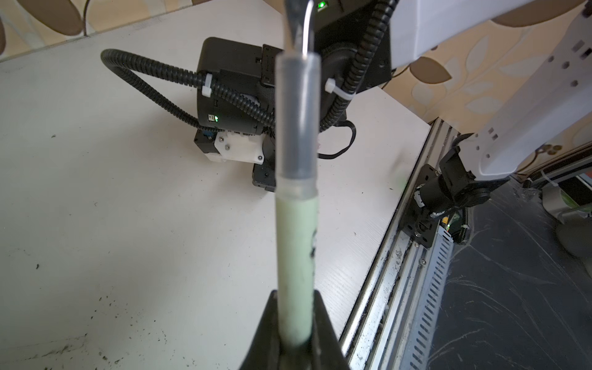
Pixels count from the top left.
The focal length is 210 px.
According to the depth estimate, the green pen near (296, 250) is 5.8 centimeters from the camera.
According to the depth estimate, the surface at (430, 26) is 12.7 centimeters from the camera.
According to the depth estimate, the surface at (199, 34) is 51.5 centimeters from the camera.
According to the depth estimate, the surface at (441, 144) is 56.9 centimeters from the camera.
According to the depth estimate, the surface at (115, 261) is 27.4 centimeters from the camera.
